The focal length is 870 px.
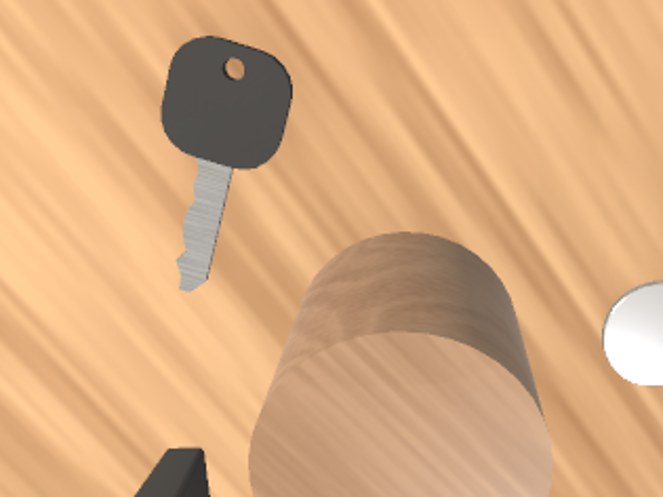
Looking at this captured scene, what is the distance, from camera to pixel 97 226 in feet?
0.590

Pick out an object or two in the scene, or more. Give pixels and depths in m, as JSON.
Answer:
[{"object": "coin", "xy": [657, 333], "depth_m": 0.172}, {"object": "key", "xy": [219, 131], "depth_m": 0.169}, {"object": "cylinder", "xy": [403, 422], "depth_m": 0.128}]

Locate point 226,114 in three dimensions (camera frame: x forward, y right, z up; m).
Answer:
(0.167, -0.019, 0.025)

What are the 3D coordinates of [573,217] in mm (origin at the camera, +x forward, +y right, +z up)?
(169, 48, 6)

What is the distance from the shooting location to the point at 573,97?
16.3 cm

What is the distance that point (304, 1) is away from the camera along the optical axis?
0.163m

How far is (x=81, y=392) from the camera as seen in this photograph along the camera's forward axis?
191 millimetres

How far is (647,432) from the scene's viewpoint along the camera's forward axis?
0.181 meters

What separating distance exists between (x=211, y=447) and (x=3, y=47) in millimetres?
89

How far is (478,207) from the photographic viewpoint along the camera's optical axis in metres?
0.171

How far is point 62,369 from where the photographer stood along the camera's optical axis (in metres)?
0.190

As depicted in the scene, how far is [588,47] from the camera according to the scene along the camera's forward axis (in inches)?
6.29
